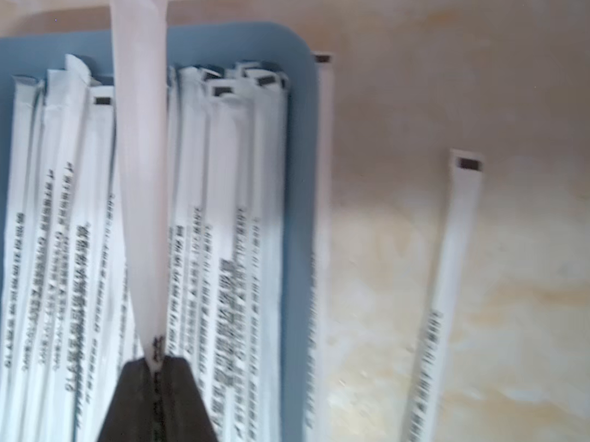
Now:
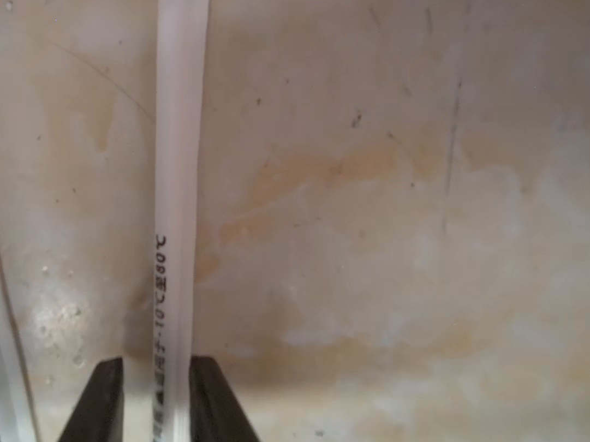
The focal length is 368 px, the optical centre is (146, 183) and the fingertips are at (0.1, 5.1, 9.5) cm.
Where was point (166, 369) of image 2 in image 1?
[429, 390]
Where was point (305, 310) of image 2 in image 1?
[520, 378]
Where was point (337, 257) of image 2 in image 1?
[544, 348]
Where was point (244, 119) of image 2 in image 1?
[491, 256]
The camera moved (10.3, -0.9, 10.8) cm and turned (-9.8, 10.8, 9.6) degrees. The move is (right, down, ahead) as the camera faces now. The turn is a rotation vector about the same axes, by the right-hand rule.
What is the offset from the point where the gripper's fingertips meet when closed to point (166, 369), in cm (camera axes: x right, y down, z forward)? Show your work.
In image 1: (429, 390)
Lens distortion: small
Corrected for the turn = (429, 390) rotated by (9.8, -10.8, -9.6) degrees = (338, 261)
Disparity in x = 338 − 166 = 172 px
Pixels from centre = 338 − 146 = 192 px
Depth = (focal length × move right − pixels from centre × move ahead) ÷ disparity = (368 × 10.3 − 192 × 10.8) ÷ 172 = (3790.4 − 2073.6) ÷ 172 = 1716.8 ÷ 172 = 10.0 cm
Right of the camera ≈ 0.5 cm
Down from the camera ≈ 4.7 cm
Offset = (right, down, depth) − fingertips = (0.5, 4.7, 10.0) − (0.1, 5.1, 9.5) = (0.4, -0.4, 0.5) cm
Would the fingertips close on that exact spot? maybe
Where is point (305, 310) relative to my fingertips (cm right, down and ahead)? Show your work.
In image 1: (520, 378)
Lens distortion: small
Corrected for the turn = (520, 378) rotated by (9.8, -10.8, -9.6) degrees = (402, 236)
Disparity in x = 402 − 305 = 97 px
Pixels from centre = 402 − 146 = 256 px
Depth = (focal length × move right − pixels from centre × move ahead) ÷ disparity = (368 × 10.3 − 256 × 10.8) ÷ 97 = (3790.4 − 2764.8) ÷ 97 = 1025.6 ÷ 97 = 10.6 cm
Right of the camera ≈ 4.6 cm
Down from the camera ≈ 3.4 cm
Offset = (right, down, depth) − fingertips = (4.6, 3.4, 10.6) − (0.1, 5.1, 9.5) = (4.5, -1.7, 1.1) cm
Would the fingertips close on that exact spot? no
